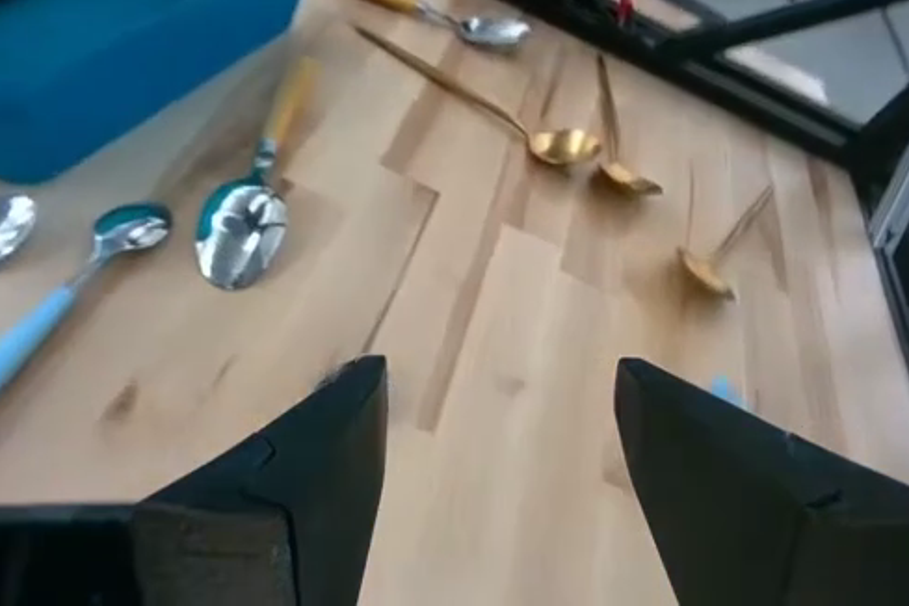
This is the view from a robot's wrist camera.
To avoid the spoon at pixel 132,227, does the gripper go right or left?
=> right
To place the spoon at pixel 132,227 at the blue tray at pixel 116,38, would a person move it down or up in the picture?
=> up
Moving forward 300 millimeters, would the gripper's fingertips go farther than the blue tray at pixel 116,38? Answer yes or no.
=> yes
